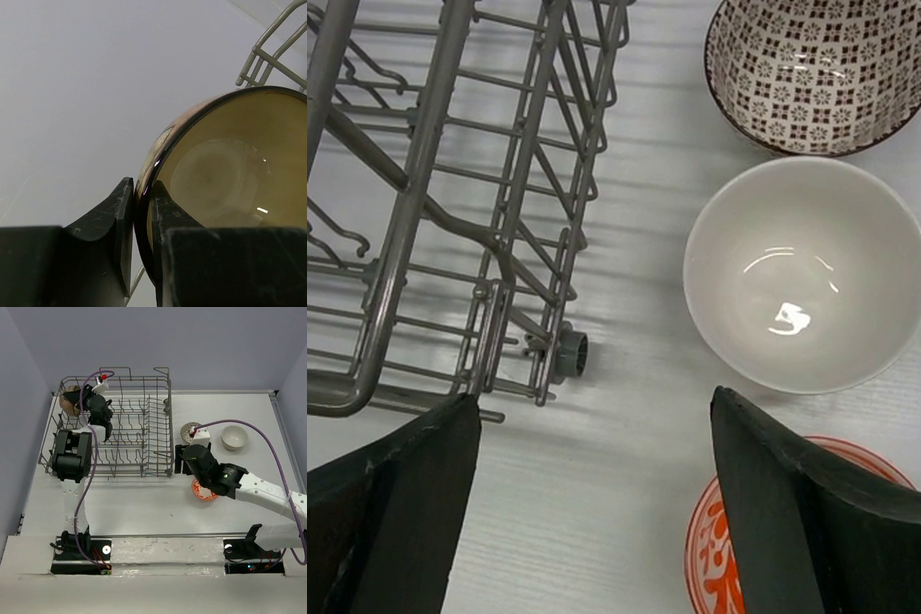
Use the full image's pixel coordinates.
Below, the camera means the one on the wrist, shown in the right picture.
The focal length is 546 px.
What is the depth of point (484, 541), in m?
0.32
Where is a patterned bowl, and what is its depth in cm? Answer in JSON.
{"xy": [819, 72], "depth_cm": 32.4}
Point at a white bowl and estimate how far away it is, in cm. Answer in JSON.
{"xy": [805, 272], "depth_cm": 30.2}
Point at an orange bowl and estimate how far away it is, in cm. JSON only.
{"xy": [717, 568], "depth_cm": 26.6}
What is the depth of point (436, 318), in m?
0.33
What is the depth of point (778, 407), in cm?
30.6
